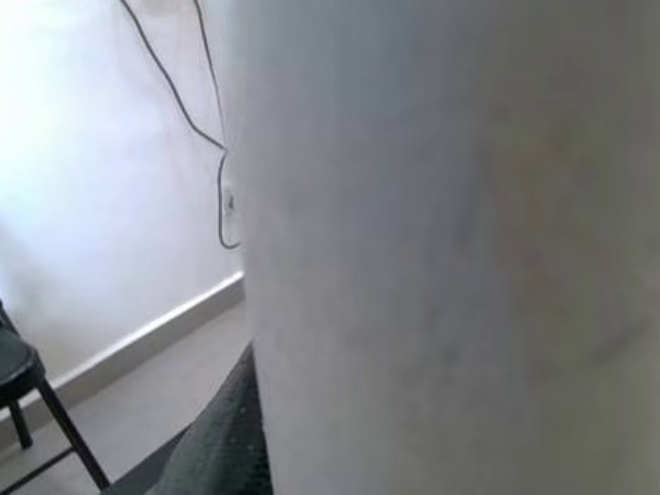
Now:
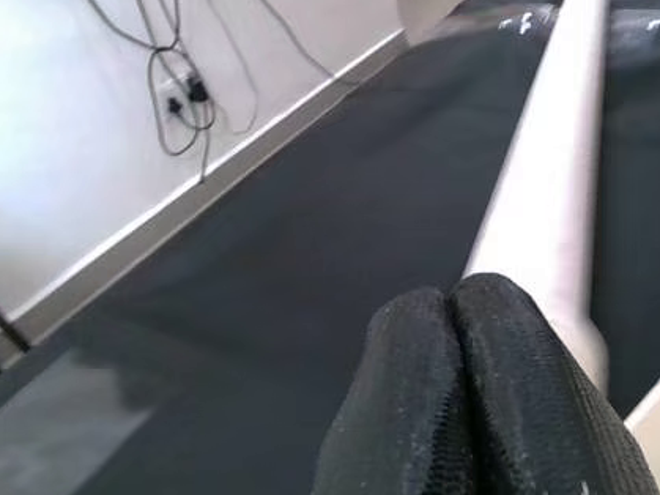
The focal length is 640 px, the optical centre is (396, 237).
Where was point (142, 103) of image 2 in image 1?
[207, 197]
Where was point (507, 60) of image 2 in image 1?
hidden
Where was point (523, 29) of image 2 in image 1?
hidden
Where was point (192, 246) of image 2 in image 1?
hidden
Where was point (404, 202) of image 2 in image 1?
hidden
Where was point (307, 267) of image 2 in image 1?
hidden
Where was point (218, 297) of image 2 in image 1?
hidden
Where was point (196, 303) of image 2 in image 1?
hidden
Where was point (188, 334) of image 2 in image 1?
hidden
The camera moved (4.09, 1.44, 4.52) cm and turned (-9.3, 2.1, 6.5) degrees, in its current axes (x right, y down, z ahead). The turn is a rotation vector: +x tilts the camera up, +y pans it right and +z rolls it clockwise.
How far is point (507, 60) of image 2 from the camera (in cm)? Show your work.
In image 1: hidden, so can't triangulate
Estimated depth ≈ 38.2 cm
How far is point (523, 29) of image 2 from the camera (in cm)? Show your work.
In image 1: hidden, so can't triangulate
Estimated depth ≈ 41.3 cm
